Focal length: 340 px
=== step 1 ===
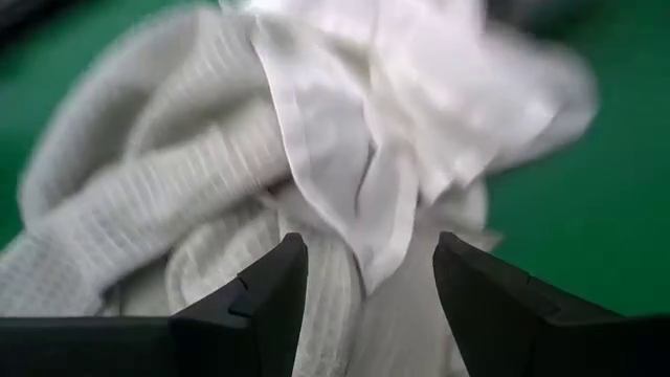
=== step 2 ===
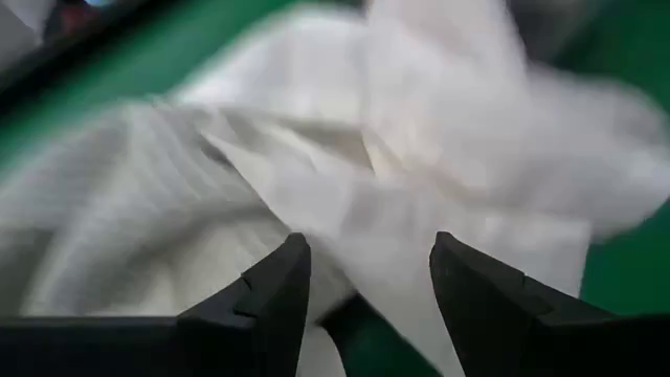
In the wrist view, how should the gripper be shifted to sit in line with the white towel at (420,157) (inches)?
right 1 inch and up 1 inch
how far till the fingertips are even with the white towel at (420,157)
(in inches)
around 2 inches
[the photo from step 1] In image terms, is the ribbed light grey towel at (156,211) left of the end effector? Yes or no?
yes
